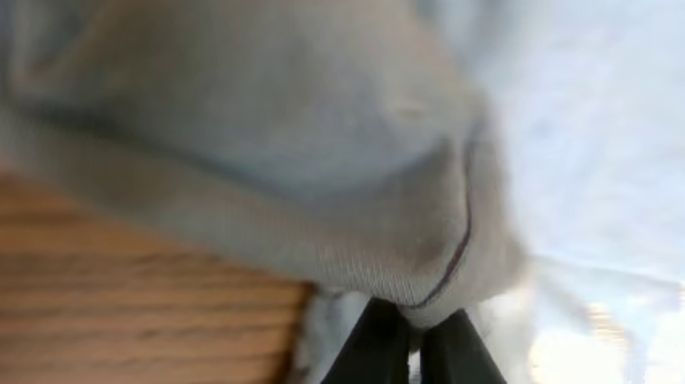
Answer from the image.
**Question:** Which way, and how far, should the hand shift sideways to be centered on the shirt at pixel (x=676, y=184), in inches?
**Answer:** 3.9 inches right

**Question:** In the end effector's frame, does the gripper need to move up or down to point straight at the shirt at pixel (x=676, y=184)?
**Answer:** down

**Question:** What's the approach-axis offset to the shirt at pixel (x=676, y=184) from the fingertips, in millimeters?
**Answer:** 99 millimeters

